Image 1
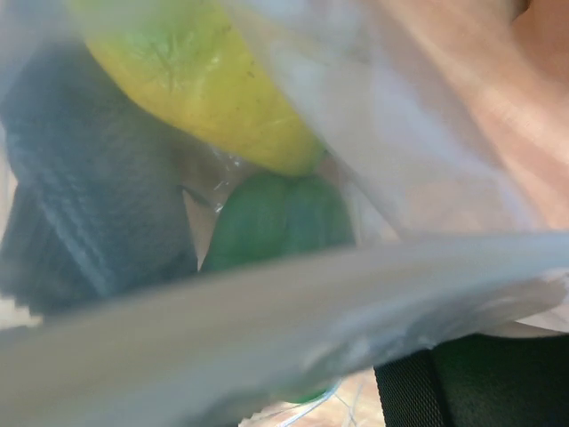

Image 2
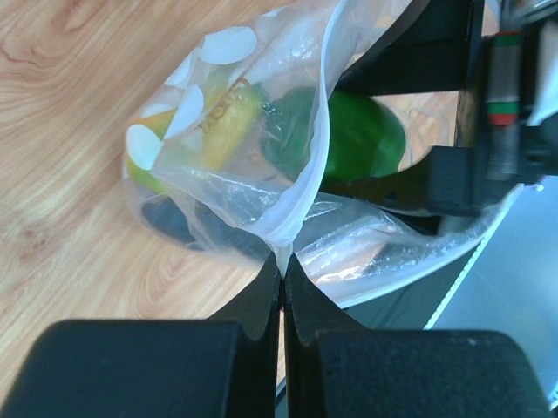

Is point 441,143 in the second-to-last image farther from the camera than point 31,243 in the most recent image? no
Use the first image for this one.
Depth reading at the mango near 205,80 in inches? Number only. 5.7
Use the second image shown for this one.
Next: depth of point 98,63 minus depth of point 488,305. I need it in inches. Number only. -8.5
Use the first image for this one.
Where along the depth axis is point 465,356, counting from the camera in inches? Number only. 2.5
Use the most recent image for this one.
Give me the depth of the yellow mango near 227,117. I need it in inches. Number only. 7.7
